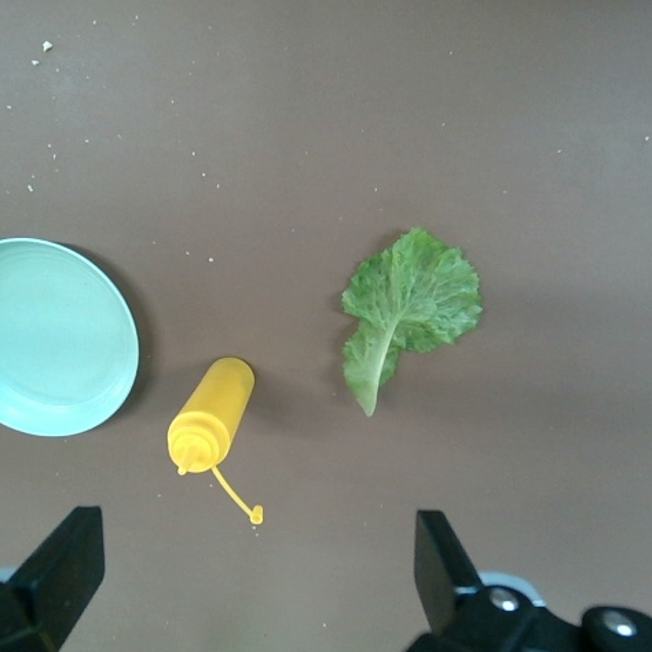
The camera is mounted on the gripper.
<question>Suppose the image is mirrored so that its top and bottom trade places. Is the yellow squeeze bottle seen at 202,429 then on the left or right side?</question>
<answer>left</answer>
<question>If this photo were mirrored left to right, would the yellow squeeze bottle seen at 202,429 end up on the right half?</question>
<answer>yes</answer>
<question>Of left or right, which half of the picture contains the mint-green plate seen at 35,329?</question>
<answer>left</answer>
